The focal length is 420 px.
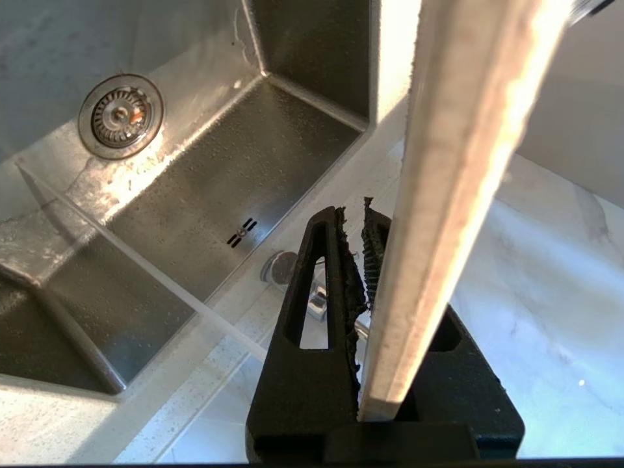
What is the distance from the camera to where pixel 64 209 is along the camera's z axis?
53.9 cm

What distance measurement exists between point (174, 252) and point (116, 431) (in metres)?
0.232

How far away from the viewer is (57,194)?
52.1 cm

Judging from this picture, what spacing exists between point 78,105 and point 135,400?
0.354 meters

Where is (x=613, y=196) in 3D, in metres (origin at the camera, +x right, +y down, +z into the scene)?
(0.471, -0.058, 0.643)

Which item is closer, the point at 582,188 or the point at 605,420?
the point at 605,420

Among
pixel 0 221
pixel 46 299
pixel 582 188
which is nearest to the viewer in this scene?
pixel 0 221

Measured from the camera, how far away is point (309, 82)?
2.117 feet

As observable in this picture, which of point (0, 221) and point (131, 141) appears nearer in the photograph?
point (0, 221)

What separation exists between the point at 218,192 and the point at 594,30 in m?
0.521

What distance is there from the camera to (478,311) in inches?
23.67

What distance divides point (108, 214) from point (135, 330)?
17.4cm

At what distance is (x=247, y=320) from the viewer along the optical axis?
582 mm

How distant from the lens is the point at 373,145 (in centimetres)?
65.5

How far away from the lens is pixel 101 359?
20.32 inches

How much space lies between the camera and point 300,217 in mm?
589

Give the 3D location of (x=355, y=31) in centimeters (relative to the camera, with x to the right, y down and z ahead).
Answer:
(5.3, -24.7, 50.9)

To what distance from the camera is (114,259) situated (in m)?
0.575

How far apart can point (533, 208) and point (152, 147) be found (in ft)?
1.941

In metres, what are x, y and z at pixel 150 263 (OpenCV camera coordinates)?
(-0.219, 0.040, 0.569)

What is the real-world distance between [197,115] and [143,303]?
0.931 feet

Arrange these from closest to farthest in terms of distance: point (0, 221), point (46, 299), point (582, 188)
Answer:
1. point (0, 221)
2. point (46, 299)
3. point (582, 188)

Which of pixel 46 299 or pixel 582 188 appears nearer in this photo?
pixel 46 299
